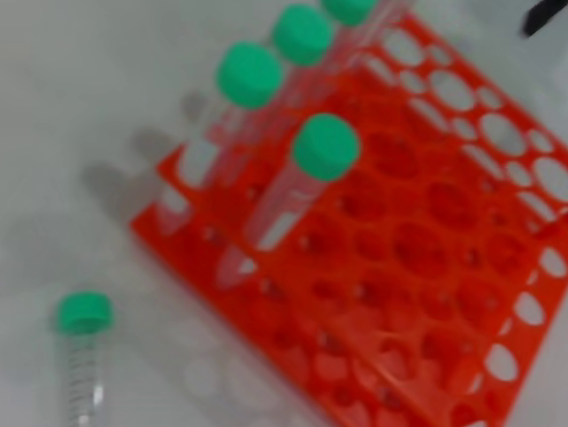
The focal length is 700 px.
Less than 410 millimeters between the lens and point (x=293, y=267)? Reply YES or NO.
YES

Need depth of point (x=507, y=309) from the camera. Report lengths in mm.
approx. 321 millimeters

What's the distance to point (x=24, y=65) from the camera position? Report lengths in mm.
approx. 338 millimeters

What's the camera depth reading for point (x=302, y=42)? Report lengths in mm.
approx. 252 millimeters

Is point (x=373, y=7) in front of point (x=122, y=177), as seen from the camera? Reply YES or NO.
YES

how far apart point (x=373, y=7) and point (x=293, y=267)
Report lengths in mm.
approx. 108 millimeters

